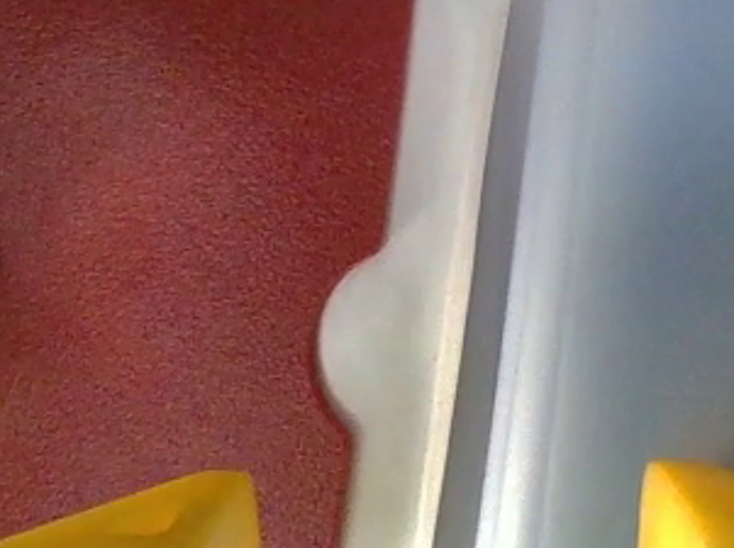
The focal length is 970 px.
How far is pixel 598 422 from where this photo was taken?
0.106m

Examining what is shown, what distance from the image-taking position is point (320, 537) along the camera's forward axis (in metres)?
0.123

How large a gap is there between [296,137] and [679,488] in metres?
0.058

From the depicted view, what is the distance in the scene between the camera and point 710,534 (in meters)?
0.075

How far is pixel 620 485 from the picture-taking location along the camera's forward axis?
0.105 meters

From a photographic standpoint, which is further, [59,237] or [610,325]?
[59,237]

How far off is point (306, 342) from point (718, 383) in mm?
48

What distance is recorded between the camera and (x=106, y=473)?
131mm

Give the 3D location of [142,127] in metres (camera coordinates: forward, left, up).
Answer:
(0.120, 0.028, 0.018)

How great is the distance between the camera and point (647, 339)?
0.103 meters

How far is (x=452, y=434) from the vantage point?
11.5 centimetres

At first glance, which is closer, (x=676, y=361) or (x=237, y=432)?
(x=676, y=361)

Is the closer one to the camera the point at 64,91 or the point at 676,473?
the point at 676,473

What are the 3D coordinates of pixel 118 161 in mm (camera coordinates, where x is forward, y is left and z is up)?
(122, 31, 14)

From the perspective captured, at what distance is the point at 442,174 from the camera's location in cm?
11.1

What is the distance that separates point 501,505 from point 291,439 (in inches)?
1.05

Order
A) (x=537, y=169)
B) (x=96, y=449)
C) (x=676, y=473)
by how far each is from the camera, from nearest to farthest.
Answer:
(x=676, y=473) < (x=537, y=169) < (x=96, y=449)

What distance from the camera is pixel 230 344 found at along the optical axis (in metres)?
0.122

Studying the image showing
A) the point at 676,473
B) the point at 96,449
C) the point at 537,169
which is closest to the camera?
the point at 676,473

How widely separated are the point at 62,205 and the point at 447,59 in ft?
0.174

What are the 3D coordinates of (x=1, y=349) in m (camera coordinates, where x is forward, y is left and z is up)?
(0.132, 0.048, -0.010)

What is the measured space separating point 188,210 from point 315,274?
18mm

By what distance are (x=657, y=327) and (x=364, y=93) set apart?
0.042m
